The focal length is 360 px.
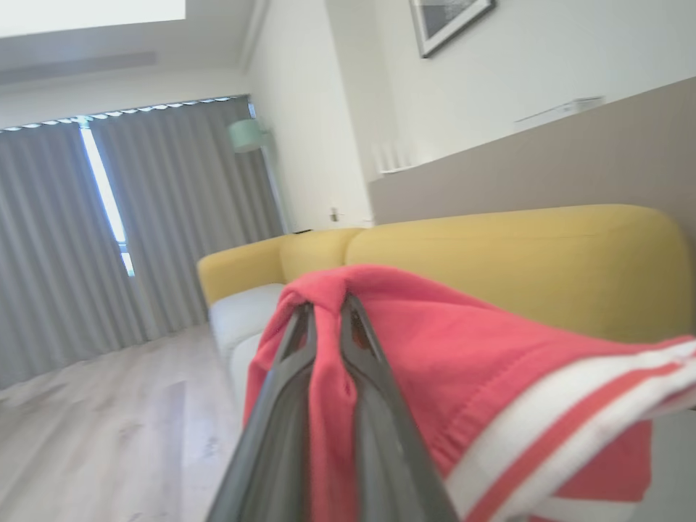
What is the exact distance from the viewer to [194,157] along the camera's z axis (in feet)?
10.982

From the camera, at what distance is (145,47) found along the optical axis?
9.126ft

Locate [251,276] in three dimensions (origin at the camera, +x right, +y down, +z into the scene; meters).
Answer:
(-0.747, 0.121, 2.715)

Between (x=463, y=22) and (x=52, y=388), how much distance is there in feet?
11.105

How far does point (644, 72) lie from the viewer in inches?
37.79

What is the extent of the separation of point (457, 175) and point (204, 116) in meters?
2.931

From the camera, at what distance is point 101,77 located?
9.794ft

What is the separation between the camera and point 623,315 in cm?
65.3

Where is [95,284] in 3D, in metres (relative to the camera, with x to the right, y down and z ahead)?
(-2.267, 0.209, 3.017)

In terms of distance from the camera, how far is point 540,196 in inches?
41.26

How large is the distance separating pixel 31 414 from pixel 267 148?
9.241 feet

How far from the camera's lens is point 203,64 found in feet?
10.718

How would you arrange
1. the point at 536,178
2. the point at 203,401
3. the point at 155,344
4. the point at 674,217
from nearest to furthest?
the point at 674,217
the point at 536,178
the point at 203,401
the point at 155,344

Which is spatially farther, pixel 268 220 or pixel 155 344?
pixel 268 220

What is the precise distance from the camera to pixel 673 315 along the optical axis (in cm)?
71.0

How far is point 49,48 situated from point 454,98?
2.866 meters

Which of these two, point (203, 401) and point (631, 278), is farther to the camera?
point (203, 401)

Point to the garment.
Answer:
(479,363)
